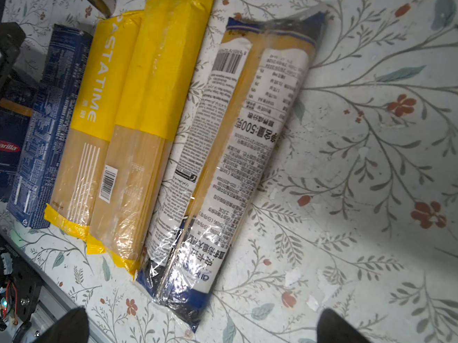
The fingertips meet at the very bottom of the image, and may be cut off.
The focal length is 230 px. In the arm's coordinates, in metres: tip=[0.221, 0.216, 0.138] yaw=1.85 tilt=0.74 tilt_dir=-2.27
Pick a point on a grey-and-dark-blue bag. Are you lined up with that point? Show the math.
Grey-and-dark-blue bag: at (234, 159)
Spot straight below the gripper: (270, 269)
Offset right in the image ~ -0.023 m
Offset up in the image ~ 0.091 m
Image right, in the arm's axes = (cos(yaw), sin(yaw)) = (cos(1.85), sin(1.85)) = (-0.276, 0.961)
Image up, in the arm's axes = (-sin(yaw), cos(yaw)) = (-0.961, -0.276)
Move = offset right * image right + offset up * image up = -0.023 * (-0.276, 0.961) + 0.091 * (-0.961, -0.276) = (-0.081, -0.047) m
Target = tip + move = (0.221, 0.216) + (-0.081, -0.047) = (0.140, 0.169) m
Distance to move = sqrt((-0.081)**2 + (-0.047)**2) = 0.094 m
Lined up (within 0.02 m)? 0.094 >= 0.02, so no
